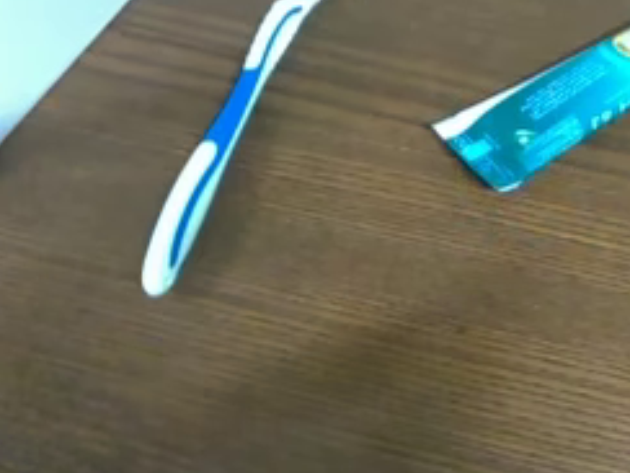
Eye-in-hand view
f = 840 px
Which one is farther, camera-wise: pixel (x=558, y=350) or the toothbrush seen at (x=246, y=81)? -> the toothbrush seen at (x=246, y=81)
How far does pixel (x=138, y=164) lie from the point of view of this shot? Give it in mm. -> approx. 265 mm
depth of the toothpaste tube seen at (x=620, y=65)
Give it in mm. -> approx. 250 mm
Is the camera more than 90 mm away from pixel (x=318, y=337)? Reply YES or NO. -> YES
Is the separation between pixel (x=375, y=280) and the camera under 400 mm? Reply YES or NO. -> YES
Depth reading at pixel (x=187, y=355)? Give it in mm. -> approx. 226 mm
